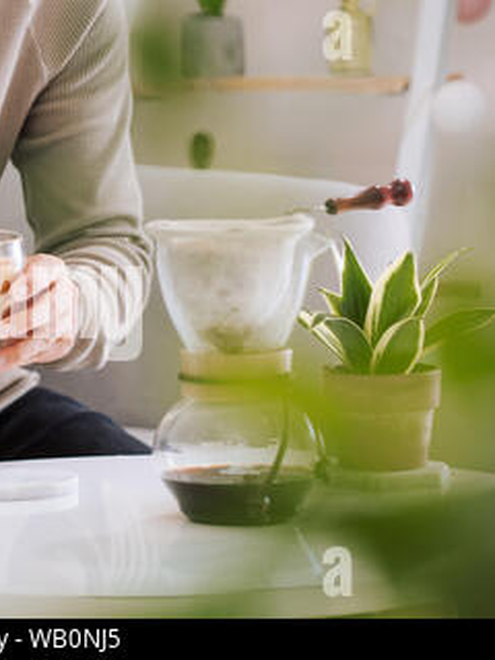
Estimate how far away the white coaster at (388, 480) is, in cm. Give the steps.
Endpoints: (326, 479), (451, 475)
True size ≈ 8.3 cm
Apparent size = sqrt((451 - 326)^2 + (479 - 475)^2) = 125 px
Focal length ≈ 2410 px
Distance = focal length * true size / apparent size = 2410 * 8.3 / 125 = 160.0 cm
